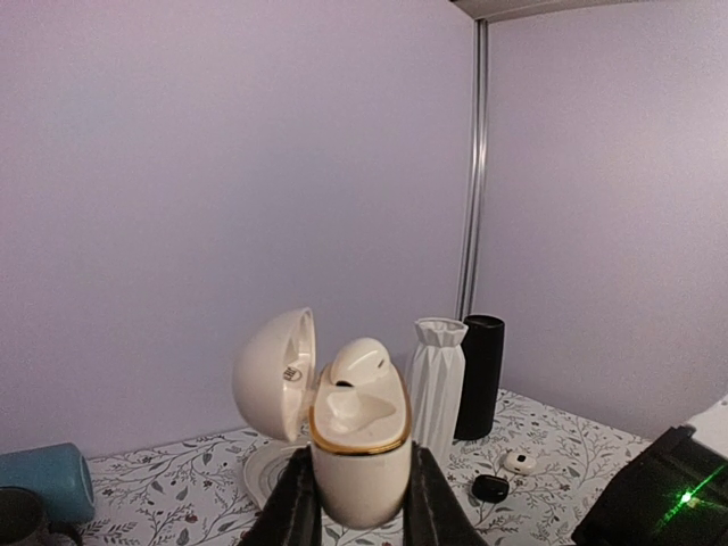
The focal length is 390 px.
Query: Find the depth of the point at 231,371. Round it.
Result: 0.59 m
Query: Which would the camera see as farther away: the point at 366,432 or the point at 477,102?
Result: the point at 477,102
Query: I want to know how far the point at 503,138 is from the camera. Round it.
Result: 0.88 m
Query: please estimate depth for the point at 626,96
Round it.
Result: 0.63 m
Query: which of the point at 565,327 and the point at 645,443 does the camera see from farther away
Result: the point at 565,327
